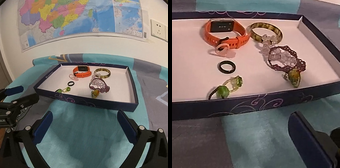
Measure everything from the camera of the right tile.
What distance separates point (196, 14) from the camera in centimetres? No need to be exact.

Approximately 28 centimeters

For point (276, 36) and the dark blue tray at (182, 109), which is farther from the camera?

Point (276, 36)

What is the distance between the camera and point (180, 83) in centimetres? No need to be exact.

Approximately 21 centimeters

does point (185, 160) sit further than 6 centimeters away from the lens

Yes

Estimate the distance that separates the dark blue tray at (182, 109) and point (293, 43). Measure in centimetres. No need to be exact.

Approximately 24 centimeters

